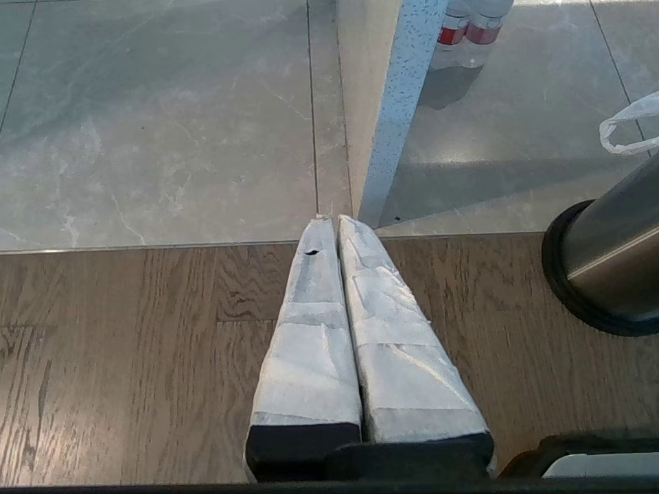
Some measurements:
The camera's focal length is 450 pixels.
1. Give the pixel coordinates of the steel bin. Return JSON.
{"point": [646, 247]}
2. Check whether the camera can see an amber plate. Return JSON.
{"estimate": false}
